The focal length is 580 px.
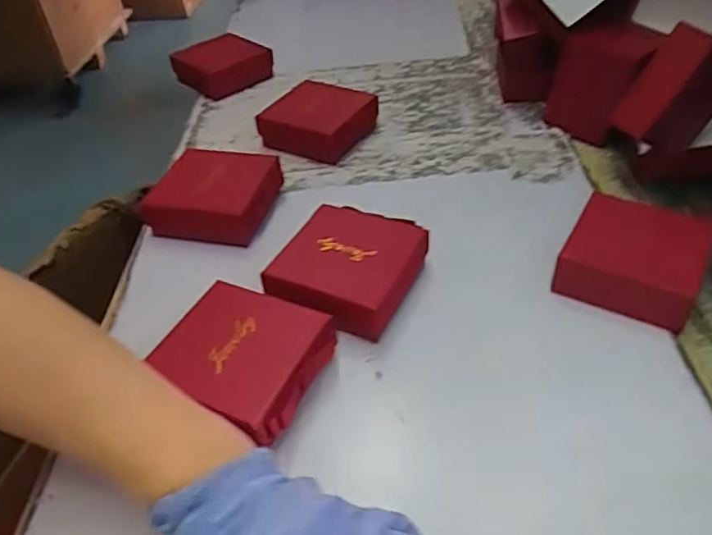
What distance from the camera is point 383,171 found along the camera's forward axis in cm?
55.5

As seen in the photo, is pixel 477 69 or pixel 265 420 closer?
pixel 265 420

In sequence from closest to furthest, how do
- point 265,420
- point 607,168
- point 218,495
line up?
point 218,495 → point 265,420 → point 607,168

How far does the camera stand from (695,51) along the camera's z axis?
1.409ft

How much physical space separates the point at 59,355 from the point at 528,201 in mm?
388

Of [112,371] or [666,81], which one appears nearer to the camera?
[112,371]

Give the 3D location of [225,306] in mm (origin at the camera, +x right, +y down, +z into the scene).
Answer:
(-86, 26, 383)

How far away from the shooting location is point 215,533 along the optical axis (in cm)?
24.8

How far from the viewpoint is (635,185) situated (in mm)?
518

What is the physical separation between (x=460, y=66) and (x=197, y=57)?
0.326m

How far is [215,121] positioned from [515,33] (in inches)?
13.40

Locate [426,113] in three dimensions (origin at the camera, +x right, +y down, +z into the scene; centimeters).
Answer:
(7.7, -16.8, 63.3)

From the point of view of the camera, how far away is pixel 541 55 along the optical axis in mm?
568

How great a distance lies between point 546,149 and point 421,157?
119 millimetres

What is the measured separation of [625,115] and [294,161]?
301 mm

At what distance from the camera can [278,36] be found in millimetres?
1139

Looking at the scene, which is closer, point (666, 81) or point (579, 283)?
point (579, 283)

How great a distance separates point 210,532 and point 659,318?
0.303m

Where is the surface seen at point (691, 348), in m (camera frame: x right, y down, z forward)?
(0.215, 0.052, 0.374)

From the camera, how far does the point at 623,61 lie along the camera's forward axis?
1.635ft

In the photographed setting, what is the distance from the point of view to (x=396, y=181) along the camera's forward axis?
1.769ft

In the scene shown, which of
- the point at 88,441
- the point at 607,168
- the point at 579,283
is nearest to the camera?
the point at 88,441

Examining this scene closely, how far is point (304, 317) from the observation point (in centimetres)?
37.0
